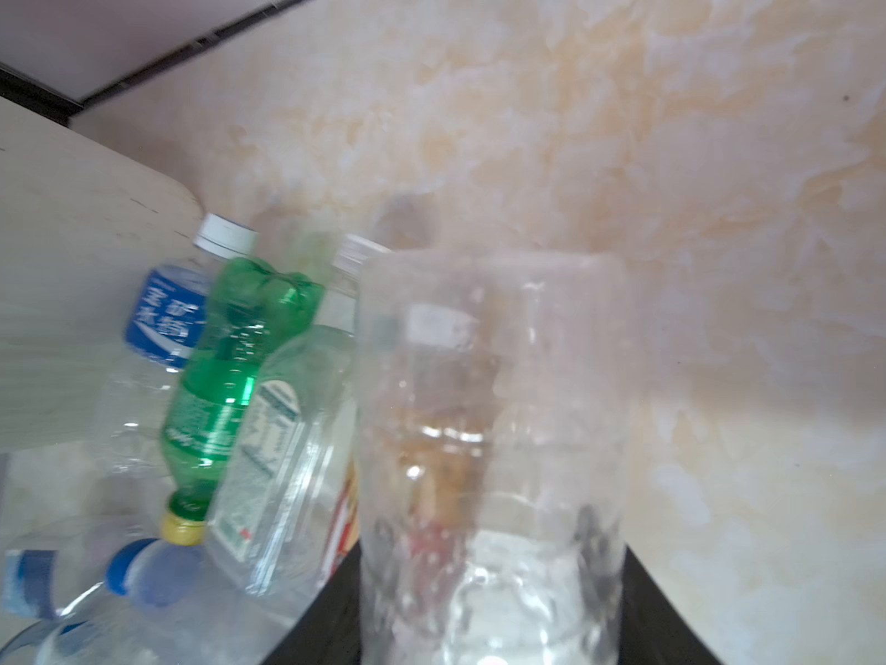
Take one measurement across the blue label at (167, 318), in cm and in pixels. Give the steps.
Physical span: about 4.6 cm
Edge pixels: (148, 357), (184, 285)
Span in the image = sqrt((184 - 148)^2 + (357 - 285)^2) = 80 px
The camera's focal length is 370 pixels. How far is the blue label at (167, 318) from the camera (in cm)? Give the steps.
Distance from the camera = focal length * physical span / span in the image = 370 * 4.6 / 80 = 21.3 cm
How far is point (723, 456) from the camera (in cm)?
15.0
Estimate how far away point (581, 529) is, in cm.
9.1
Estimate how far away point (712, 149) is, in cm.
16.6
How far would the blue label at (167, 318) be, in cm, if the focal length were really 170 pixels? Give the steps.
Distance from the camera = focal length * physical span / span in the image = 170 * 4.6 / 80 = 9.8 cm
